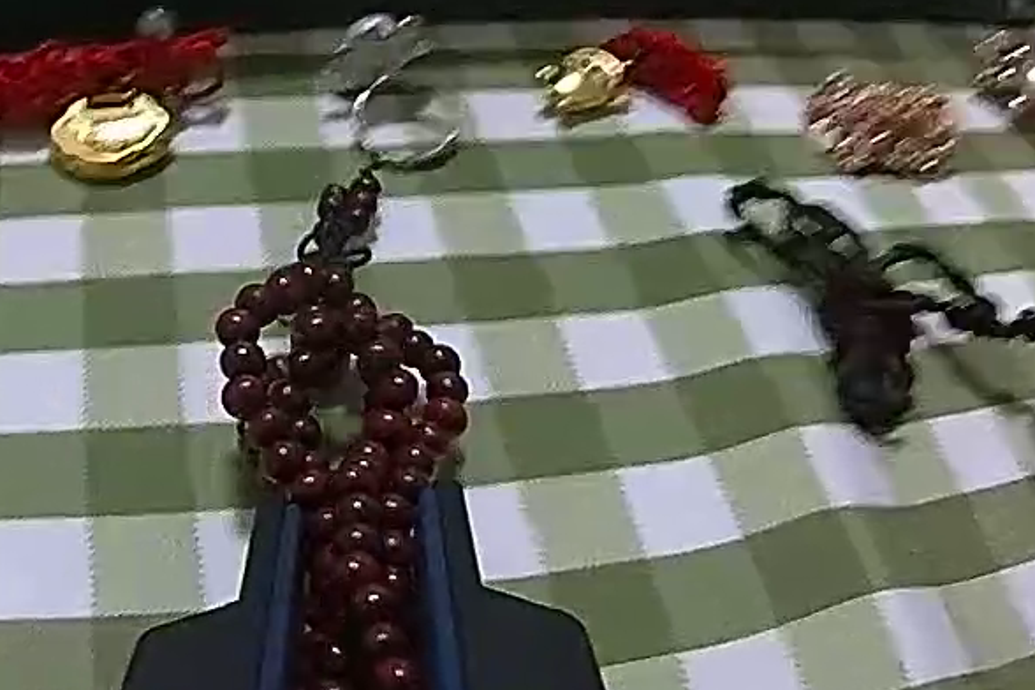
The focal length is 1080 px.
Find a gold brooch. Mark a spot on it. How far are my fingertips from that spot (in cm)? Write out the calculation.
Where the fingertips would meet: pixel (361, 541), depth ≈ 13.1 cm
Gold brooch: pixel (106, 141), depth ≈ 17.9 cm
Forward = object depth - fingertip depth = 17.9 - 13.1 = 4.8 cm
Right of the fingertips ≈ -4.3 cm
Down from the fingertips ≈ -5.5 cm
Distance = sqrt(forward^2 + right^2 + down^2) = sqrt(4.8^2 + (-4.3)^2 + (-5.5)^2) = 8.5 cm
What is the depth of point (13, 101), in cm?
18.2
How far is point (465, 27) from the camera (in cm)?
22.1
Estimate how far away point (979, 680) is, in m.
0.123
